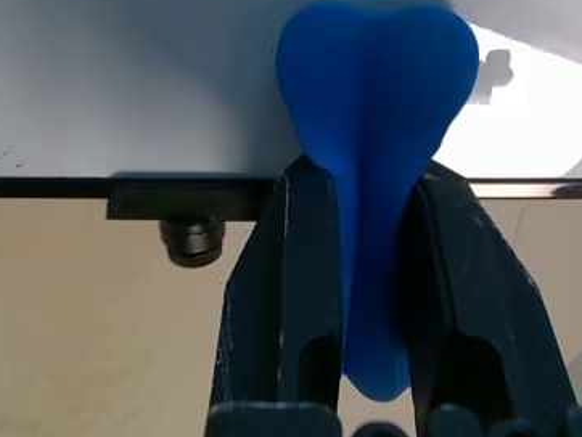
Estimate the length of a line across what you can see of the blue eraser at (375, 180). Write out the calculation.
True span ≈ 7.0 cm
Edge pixels: (372, 397), (378, 10)
Apparent span = √((378 - 372)² + (397 - 10)²) = 387 px
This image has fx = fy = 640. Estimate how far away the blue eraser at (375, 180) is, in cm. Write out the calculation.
Distance = focal length · true span / apparent span = 640 · 7.0 / 387 = 11.6 cm
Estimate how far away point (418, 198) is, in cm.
10.6
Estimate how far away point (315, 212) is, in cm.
9.9
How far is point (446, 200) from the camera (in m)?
0.10
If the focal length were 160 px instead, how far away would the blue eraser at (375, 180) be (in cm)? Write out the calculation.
Distance = focal length · true span / apparent span = 160 · 7.0 / 387 = 2.9 cm
